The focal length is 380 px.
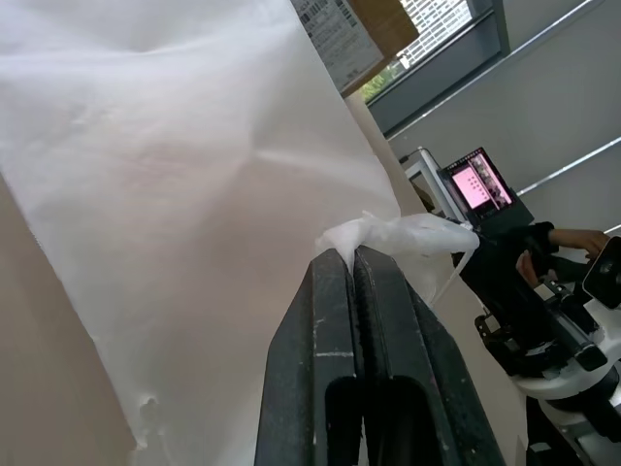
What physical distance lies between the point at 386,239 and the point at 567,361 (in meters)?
0.235

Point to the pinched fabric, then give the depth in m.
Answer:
[388,238], 0.103 m

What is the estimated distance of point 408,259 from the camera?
119 mm

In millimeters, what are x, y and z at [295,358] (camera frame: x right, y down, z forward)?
(-2, 20, 62)

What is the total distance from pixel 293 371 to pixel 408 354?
0.060ft

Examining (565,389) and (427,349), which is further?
(565,389)

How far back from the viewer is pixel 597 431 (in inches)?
10.53

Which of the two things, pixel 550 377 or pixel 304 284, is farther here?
pixel 550 377

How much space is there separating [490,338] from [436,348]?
0.832 ft

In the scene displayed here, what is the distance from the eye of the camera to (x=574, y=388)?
25.7 centimetres

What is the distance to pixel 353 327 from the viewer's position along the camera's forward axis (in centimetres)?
6.8

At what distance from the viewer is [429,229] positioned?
117mm

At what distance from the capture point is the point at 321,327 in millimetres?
65

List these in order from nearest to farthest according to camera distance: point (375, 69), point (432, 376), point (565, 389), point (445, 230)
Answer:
point (432, 376) → point (445, 230) → point (565, 389) → point (375, 69)

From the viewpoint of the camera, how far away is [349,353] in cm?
6.1

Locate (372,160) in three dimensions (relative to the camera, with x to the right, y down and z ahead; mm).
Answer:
(23, -27, 140)

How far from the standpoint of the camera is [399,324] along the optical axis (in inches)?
2.56

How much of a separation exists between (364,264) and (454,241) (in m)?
0.053
